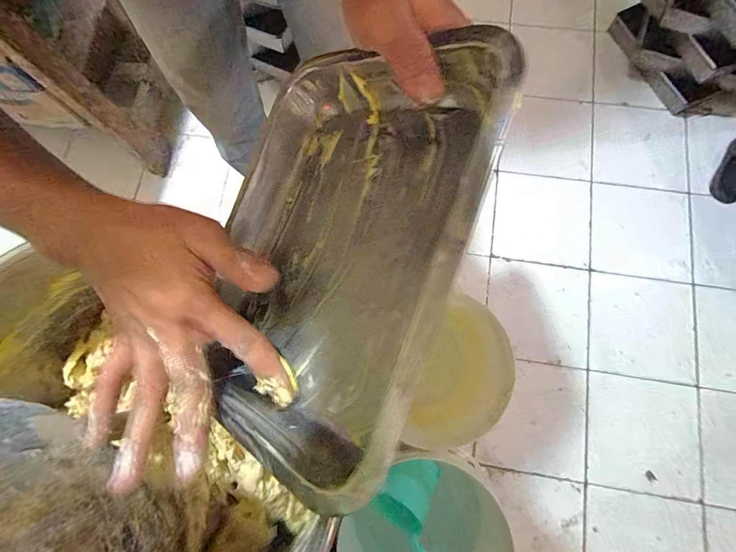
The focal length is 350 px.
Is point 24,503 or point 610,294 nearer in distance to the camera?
point 24,503

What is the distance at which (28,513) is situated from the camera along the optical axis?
0.21 meters

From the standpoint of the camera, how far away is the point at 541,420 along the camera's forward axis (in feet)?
3.15

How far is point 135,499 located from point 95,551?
4.9 centimetres

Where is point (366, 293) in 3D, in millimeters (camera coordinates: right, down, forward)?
(-1, 11, 225)

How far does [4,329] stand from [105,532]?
40.0 cm

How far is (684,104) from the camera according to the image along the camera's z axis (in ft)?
3.70

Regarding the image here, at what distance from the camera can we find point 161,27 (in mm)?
500

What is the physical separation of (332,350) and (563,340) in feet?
3.28

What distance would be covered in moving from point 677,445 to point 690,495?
115 mm

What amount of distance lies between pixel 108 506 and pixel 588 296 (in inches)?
45.63

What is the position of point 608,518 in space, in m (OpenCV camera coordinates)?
(0.612, 0.617, 0.887)

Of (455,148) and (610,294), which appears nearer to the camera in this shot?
(455,148)

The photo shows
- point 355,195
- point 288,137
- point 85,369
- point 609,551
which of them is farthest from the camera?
point 609,551

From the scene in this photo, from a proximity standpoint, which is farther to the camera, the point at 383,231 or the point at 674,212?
the point at 674,212

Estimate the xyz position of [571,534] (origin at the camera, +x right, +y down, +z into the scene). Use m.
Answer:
(0.515, 0.652, 0.881)

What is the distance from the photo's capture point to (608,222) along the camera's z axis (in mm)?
1092

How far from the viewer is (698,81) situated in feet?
3.55

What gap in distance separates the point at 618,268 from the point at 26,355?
136.9cm

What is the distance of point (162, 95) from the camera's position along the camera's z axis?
1.14m

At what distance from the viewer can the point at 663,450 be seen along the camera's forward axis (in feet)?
3.04

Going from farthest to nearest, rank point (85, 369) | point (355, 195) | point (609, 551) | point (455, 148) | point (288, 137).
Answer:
point (609, 551), point (85, 369), point (288, 137), point (355, 195), point (455, 148)

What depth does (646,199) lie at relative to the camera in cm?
111.0
